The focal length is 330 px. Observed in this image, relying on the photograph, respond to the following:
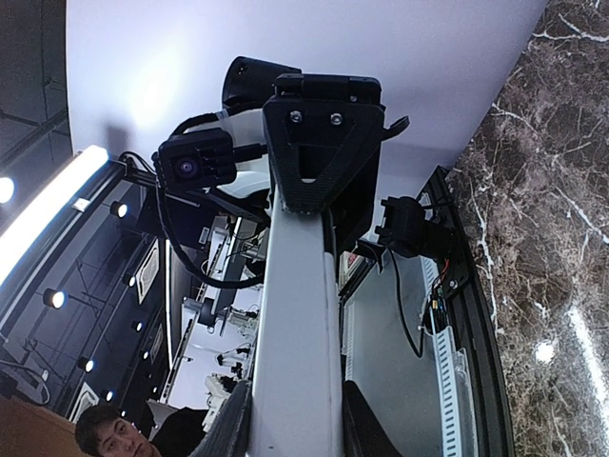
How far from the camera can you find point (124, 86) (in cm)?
61.9

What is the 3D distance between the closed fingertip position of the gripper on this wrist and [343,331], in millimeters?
893

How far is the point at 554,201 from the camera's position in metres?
0.32

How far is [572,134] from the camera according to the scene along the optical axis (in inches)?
11.95

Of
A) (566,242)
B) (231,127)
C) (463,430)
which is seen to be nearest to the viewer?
(463,430)

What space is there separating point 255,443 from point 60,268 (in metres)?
4.38

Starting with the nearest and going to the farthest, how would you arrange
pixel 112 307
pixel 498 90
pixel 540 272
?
pixel 540 272 → pixel 498 90 → pixel 112 307

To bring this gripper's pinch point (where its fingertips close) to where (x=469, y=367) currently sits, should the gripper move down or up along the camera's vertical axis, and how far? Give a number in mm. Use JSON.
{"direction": "down", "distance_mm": 141}

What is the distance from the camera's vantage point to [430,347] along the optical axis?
0.50m

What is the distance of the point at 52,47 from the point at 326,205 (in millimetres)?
3519

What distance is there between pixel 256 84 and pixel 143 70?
1.641ft

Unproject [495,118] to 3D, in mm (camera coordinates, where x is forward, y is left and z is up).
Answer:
(492, -362, 201)

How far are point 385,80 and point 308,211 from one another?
0.52m

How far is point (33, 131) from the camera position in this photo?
2.36m

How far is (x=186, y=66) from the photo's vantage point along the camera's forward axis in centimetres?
57.7

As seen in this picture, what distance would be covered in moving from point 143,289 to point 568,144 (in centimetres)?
528.7

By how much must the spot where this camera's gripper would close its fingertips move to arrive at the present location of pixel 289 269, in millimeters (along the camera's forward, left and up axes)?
(22, 2, 38)

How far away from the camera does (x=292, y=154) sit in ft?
0.48

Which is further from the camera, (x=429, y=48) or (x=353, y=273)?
(x=353, y=273)

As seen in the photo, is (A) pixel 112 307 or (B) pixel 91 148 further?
(A) pixel 112 307

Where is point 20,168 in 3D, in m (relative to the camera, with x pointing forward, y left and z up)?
(2.318, 2.636, 0.588)

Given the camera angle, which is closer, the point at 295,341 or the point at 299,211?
the point at 295,341

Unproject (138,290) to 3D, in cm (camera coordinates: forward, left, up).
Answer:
(462.9, 244.7, -95.6)

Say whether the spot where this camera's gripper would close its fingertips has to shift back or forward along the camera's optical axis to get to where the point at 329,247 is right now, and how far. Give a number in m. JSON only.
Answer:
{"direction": "forward", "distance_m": 0.032}

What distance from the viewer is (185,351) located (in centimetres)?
326.5

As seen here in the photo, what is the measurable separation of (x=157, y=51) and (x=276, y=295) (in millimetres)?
651

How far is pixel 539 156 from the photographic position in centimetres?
36.5
